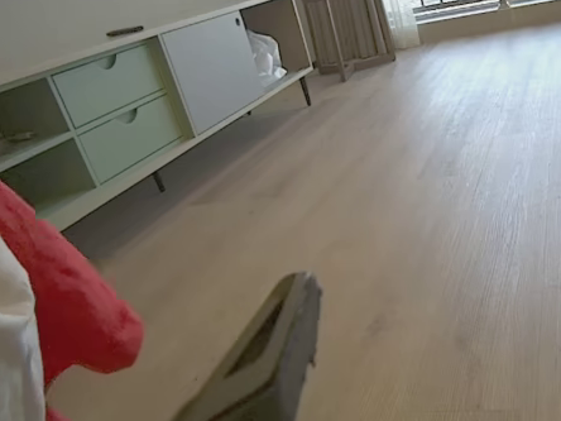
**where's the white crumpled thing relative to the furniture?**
It's in the open compartment at the far end of the low cabinet, next to the pale door panel.

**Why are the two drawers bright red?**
They aren't red, the two drawers are pale green.

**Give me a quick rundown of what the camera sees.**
It's an indoor room with a light wood-look floor and a low cabinet on thin dark legs along the left side. The cabinet has open shelves, green drawers and a pale door panel, and there's a bit of window and curtain at the top. A dark gripper part and some red and white material are close to the camera.

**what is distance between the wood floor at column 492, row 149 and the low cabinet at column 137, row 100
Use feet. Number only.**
3.3

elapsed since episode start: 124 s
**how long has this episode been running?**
It has been running for 124 s.

